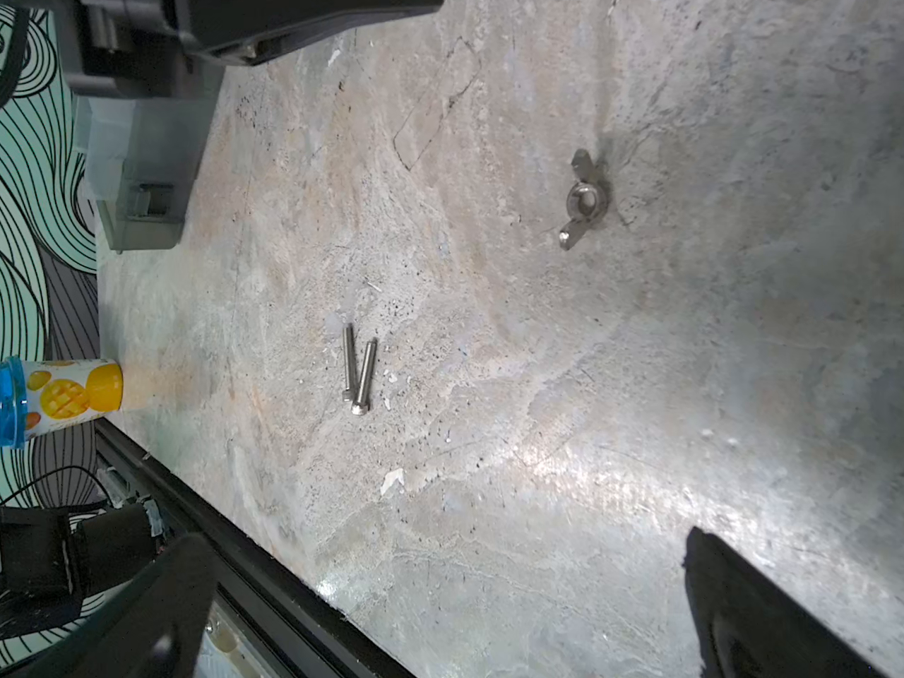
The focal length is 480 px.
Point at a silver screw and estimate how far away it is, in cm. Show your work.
Pixel: (370, 356)
Endpoints: (359, 415), (376, 340)
Size in pixels = √((376 − 359)² + (415 − 340)²) = 77 px
Physical size ≈ 3.6 cm
Depth = focal length × physical size ÷ size in pixels = 480 × 3.6 ÷ 77 = 22.4 cm
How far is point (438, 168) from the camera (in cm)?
20.0
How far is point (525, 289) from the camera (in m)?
0.17
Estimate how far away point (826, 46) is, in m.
0.11
